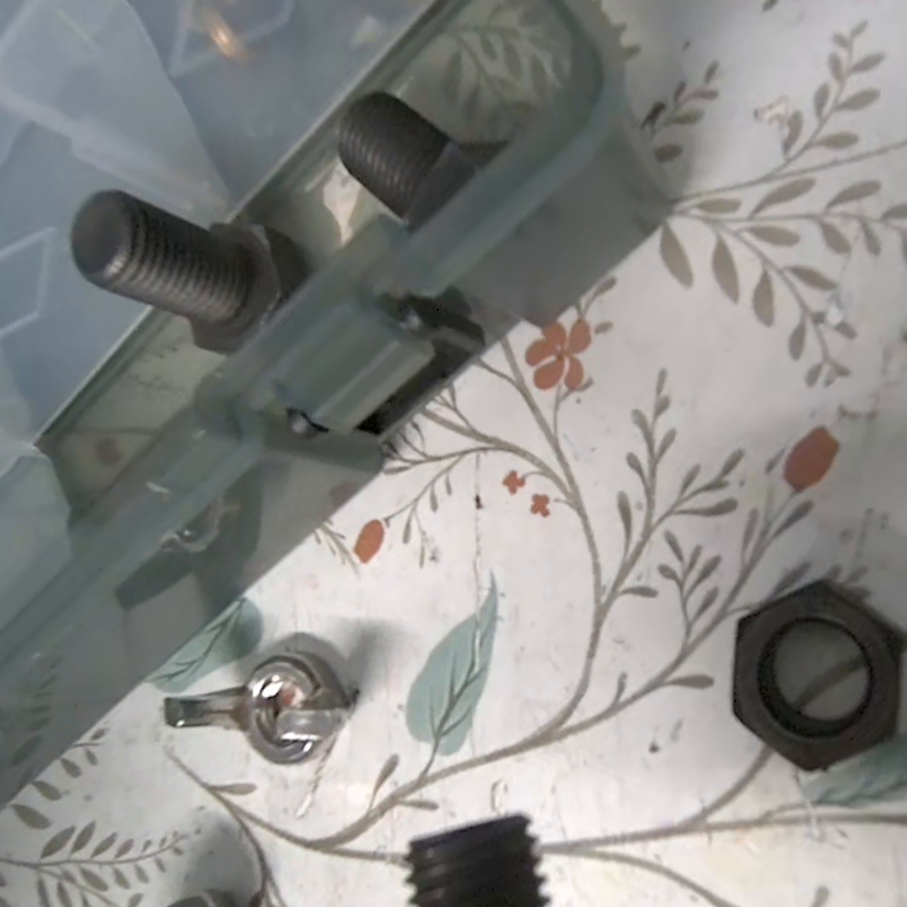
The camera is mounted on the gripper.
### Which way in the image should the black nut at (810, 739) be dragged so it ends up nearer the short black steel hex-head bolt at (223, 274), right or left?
left

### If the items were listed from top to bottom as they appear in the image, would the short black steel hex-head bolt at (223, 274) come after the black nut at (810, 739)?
no

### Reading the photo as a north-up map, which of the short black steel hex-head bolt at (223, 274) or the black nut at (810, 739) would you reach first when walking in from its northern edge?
the short black steel hex-head bolt

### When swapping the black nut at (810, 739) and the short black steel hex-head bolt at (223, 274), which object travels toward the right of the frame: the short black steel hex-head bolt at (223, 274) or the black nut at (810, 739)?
the short black steel hex-head bolt

